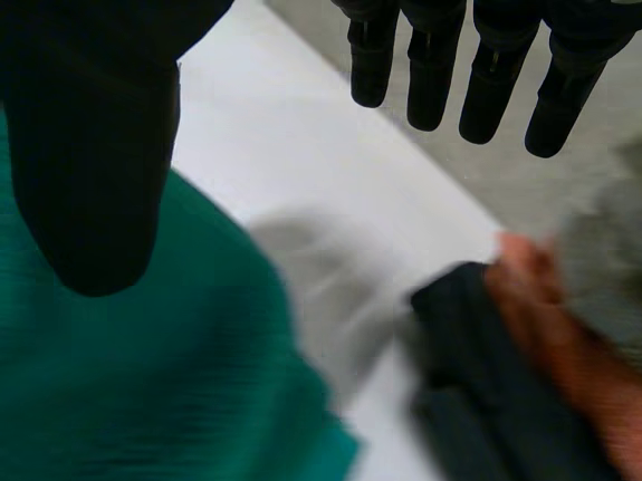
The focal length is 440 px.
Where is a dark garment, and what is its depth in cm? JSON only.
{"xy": [529, 460], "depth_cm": 15.4}
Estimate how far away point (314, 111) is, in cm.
39.5
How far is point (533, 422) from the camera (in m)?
0.16
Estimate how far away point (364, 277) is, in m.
0.25
